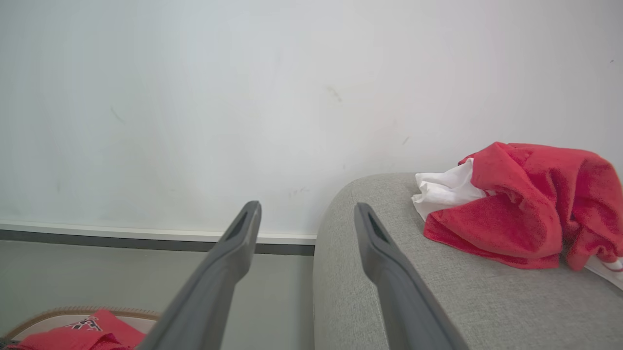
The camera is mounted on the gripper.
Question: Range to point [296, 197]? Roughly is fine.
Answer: 22 inches

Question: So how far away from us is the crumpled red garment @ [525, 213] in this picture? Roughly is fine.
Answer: 7 inches

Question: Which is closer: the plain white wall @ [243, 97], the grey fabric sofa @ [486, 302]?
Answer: The grey fabric sofa

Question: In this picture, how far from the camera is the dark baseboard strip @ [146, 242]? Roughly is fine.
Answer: 25 inches

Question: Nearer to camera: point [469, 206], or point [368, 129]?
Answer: Point [469, 206]

